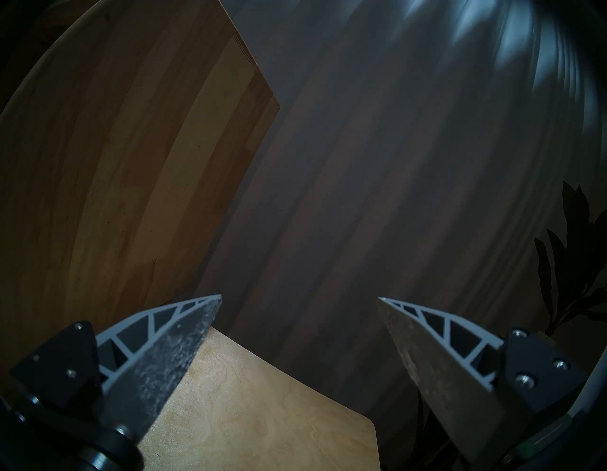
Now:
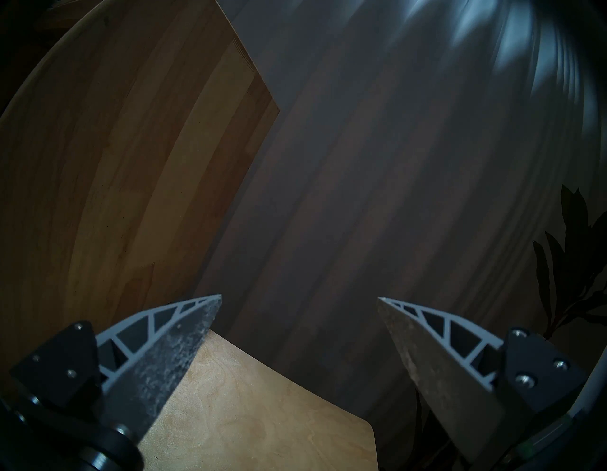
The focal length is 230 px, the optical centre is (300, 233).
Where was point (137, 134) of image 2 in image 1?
[138, 129]
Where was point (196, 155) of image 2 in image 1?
[197, 152]
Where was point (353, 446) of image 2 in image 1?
[355, 443]
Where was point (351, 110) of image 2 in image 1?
[352, 107]
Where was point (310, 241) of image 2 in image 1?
[310, 239]
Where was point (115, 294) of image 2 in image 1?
[116, 290]
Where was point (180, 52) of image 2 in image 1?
[181, 47]
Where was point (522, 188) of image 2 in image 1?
[522, 186]
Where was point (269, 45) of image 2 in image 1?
[268, 43]
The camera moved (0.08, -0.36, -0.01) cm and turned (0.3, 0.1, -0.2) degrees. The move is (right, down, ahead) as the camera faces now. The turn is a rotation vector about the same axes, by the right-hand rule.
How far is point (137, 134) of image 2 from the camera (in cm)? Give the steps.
Same point in image 1: (138, 129)
Lens distortion: too large to triangulate
Depth by eye ≈ 16.9 cm
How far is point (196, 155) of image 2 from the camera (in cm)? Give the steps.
Same point in image 1: (197, 152)
Lens distortion: small
Corrected for the turn = (197, 152) rotated by (-0.3, -0.1, 0.2) degrees = (197, 153)
Shift in y = 153 - 155 = -2 px, too small to triangulate
Depth by eye ≈ 25.6 cm
